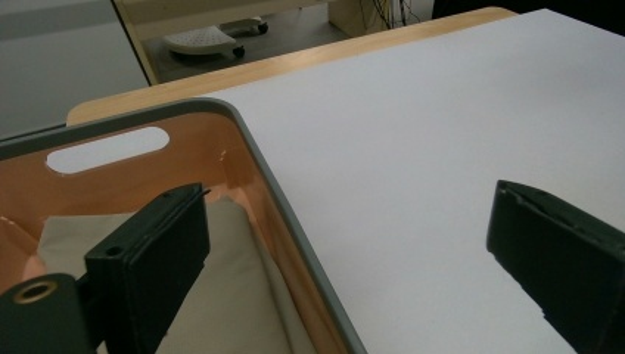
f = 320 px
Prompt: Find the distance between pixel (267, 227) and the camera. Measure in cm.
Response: Roughly 22.6 cm

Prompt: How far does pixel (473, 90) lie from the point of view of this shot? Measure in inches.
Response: Roughly 15.8 in

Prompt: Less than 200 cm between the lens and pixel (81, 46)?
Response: Yes

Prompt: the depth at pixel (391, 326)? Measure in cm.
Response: Roughly 20.8 cm

